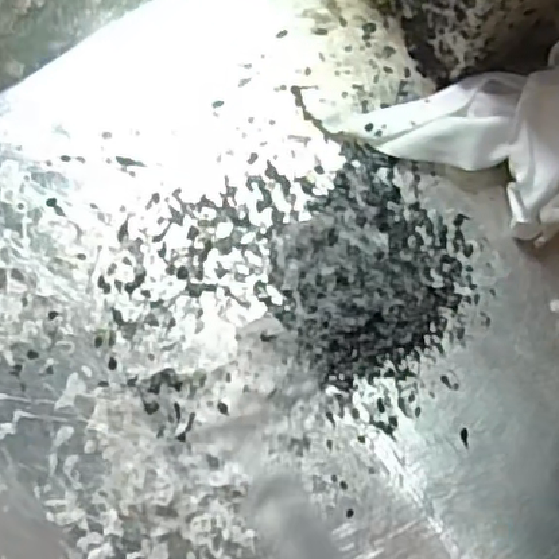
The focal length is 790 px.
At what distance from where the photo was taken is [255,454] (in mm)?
244

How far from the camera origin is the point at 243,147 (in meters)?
0.271

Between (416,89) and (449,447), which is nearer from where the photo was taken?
(449,447)

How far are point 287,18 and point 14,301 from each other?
0.130 m

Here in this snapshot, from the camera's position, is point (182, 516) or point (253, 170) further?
point (253, 170)

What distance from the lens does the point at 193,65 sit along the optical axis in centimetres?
27.8

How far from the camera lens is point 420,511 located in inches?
9.56

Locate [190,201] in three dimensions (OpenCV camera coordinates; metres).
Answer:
(-0.028, -0.025, 0.268)

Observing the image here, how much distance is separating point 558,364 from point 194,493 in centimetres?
12.4

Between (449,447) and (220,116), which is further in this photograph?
(220,116)

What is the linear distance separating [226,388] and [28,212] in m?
0.089

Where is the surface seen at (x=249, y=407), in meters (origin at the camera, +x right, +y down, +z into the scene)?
(-0.009, 0.039, 0.240)

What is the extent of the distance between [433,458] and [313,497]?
0.040m

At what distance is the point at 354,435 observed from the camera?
24.9cm

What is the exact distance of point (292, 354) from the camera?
24.9cm

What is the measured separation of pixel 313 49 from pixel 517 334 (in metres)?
0.119

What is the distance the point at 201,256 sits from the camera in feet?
0.866

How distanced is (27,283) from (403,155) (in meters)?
0.127

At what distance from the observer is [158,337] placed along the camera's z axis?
0.258m

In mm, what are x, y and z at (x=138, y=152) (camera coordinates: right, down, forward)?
(-45, -41, 272)

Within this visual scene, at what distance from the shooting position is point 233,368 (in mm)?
241
